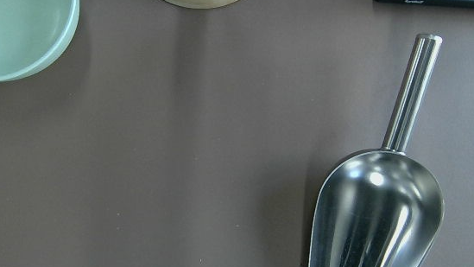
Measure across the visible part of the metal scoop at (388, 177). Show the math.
Real size ≈ 8.0 cm
Endpoints: (348, 157), (443, 205)
Size in the image = √((443 - 348)² + (205 - 157)²) = 106 px
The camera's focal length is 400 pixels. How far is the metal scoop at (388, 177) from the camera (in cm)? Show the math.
Distance from the camera = focal length · real size / size in the image = 400 · 8.0 / 106 = 30.2 cm
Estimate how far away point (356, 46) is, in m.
0.361
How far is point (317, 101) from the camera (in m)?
0.358
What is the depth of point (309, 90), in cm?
35.9
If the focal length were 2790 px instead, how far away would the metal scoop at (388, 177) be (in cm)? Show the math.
Distance from the camera = focal length · real size / size in the image = 2790 · 8.0 / 106 = 210.6 cm
